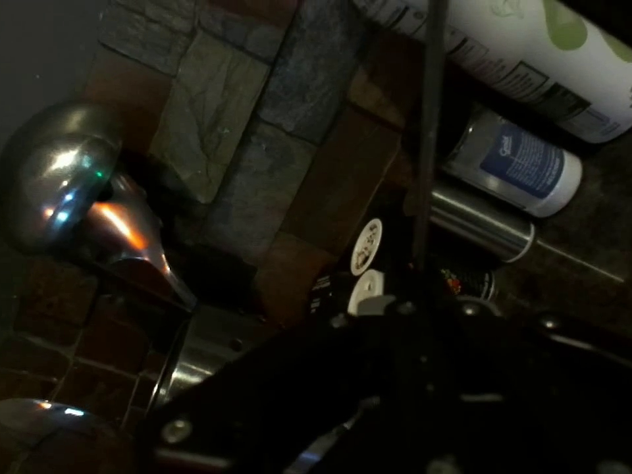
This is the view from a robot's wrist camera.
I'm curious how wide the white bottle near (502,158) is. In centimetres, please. roughly 4.0 cm
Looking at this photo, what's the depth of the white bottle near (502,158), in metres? roughly 0.277 m
